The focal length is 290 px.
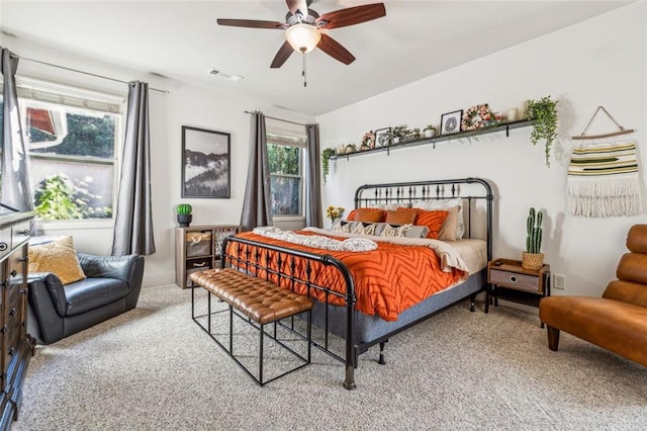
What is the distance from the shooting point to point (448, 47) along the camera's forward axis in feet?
10.3

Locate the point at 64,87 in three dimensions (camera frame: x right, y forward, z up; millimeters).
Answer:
(-2867, 3229, 1414)

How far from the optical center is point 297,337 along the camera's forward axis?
7.99 feet

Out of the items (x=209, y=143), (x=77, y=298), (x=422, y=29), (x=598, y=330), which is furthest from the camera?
(x=209, y=143)

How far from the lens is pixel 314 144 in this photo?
5453mm

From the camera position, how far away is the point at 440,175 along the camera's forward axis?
3.82m

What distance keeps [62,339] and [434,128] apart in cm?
431

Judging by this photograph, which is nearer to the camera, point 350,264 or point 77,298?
point 350,264

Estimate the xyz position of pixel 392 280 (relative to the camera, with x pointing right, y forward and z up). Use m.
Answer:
(0.46, 1.92, -0.43)

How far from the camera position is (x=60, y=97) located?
10.7 ft

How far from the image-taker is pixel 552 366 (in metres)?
2.00

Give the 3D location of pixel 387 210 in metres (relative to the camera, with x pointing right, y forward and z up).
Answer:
(0.83, 3.78, 0.06)

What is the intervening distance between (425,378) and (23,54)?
4788 millimetres

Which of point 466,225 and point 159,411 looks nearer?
point 159,411

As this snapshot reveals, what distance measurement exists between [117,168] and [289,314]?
128 inches

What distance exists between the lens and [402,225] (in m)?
3.33

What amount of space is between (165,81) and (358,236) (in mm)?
3316

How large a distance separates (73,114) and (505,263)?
5124 mm

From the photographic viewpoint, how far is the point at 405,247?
2.49 metres

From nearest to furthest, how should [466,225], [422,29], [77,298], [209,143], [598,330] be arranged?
[598,330] < [77,298] < [422,29] < [466,225] < [209,143]

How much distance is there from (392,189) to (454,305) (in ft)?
6.66

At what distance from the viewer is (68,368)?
193 cm

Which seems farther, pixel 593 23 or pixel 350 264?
pixel 593 23
